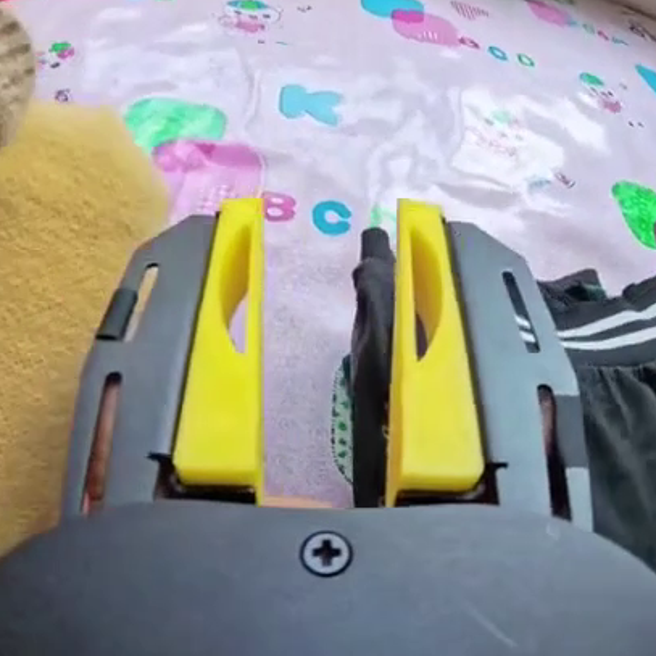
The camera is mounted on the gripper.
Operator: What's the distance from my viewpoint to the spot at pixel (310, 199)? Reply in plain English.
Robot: The depth of the spot at pixel (310, 199) is 44.6 cm.
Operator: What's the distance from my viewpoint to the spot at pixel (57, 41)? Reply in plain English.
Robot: The depth of the spot at pixel (57, 41) is 50.0 cm.
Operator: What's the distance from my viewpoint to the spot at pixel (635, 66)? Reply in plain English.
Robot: The depth of the spot at pixel (635, 66) is 76.5 cm.
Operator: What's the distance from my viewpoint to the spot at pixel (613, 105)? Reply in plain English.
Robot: The depth of the spot at pixel (613, 105) is 66.1 cm.
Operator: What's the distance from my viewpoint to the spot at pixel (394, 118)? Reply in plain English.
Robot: The depth of the spot at pixel (394, 118) is 52.4 cm.
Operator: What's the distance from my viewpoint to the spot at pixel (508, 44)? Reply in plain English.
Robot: The depth of the spot at pixel (508, 44) is 67.7 cm.
